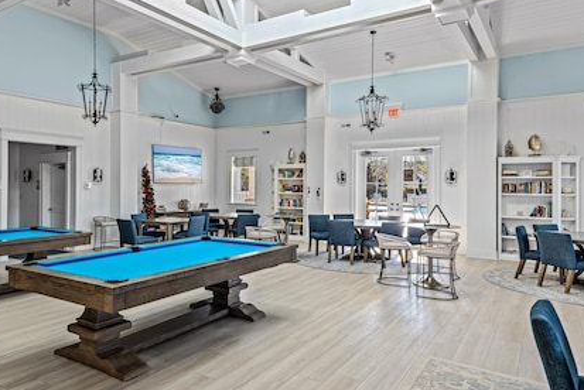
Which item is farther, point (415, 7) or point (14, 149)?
point (14, 149)

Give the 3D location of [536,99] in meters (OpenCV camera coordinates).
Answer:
(4.49, -1.77, 8.44)

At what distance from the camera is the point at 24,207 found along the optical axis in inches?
392

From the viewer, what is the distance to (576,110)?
8152 millimetres

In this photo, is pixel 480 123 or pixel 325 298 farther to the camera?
pixel 480 123

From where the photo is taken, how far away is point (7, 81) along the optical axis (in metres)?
7.20

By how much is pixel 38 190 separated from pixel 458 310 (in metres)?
9.15

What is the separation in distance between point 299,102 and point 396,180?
3209 mm

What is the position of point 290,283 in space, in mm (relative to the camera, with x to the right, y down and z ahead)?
(-46, 1269, 6177)

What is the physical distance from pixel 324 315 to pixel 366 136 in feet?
20.5

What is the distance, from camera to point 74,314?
4376mm

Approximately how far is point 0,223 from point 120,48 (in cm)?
458

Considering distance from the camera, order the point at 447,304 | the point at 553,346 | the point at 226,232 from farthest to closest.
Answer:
the point at 226,232 → the point at 447,304 → the point at 553,346

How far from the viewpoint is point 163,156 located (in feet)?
34.5

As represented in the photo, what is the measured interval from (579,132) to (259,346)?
7.36m

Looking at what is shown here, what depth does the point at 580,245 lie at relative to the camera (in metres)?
6.22

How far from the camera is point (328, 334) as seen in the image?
162 inches

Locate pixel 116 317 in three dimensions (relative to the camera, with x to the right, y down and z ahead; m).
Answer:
(-1.41, 0.98, 3.31)

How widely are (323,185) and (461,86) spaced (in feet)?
11.9

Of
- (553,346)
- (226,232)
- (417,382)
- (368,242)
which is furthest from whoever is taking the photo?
(226,232)

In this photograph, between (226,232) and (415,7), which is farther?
(226,232)

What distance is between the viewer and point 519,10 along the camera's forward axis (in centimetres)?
752

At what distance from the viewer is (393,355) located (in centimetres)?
366
